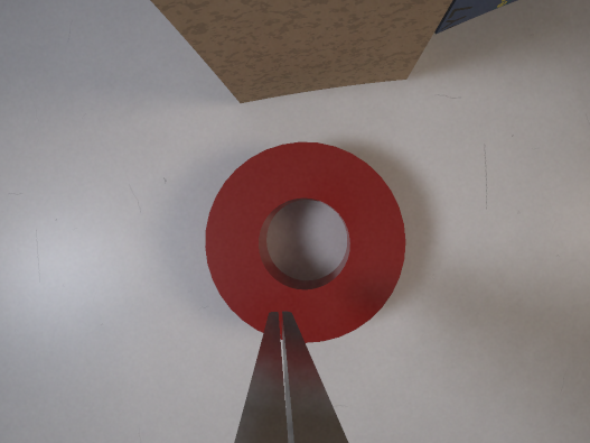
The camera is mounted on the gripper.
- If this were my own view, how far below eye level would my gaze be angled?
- 85°
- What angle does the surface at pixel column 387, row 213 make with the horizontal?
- 0°
